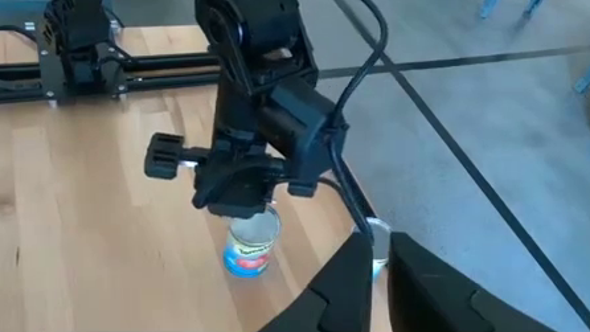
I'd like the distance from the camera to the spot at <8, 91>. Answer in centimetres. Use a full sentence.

The spot at <8, 91> sits 72.7 cm from the camera.

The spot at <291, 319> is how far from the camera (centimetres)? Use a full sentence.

The spot at <291, 319> appears at a camera distance of 6.3 cm.

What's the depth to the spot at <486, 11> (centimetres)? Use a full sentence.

The camera is separated from the spot at <486, 11> by 329.9 cm.

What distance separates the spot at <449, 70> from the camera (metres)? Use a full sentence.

Along the camera's viewing axis, the spot at <449, 70> is 2.698 m out.

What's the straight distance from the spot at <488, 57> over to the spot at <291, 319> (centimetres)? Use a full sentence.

A straight line from the spot at <488, 57> to the spot at <291, 319> would be 323.8 cm long.

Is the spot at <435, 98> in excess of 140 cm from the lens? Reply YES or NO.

YES

